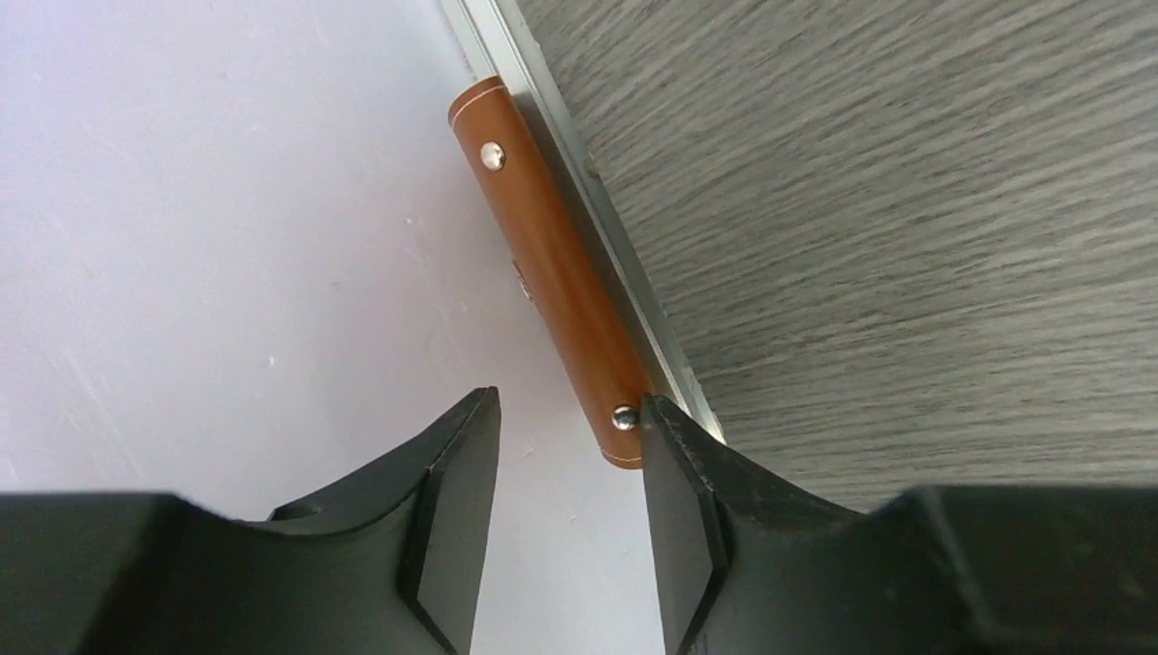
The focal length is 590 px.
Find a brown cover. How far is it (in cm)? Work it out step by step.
Pixel: (560, 279)
Endpoints: (528, 289), (588, 261)
Apparent size = √((588 - 528)² + (289 - 261)²) = 66 px
Actual size ≈ 1.7 cm
Distance = focal length × actual size / apparent size = 590 × 1.7 / 66 = 15.2 cm
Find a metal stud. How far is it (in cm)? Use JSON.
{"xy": [492, 156], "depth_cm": 13.8}
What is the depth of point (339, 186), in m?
0.173
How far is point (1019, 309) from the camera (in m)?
0.097
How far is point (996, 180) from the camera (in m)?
0.092
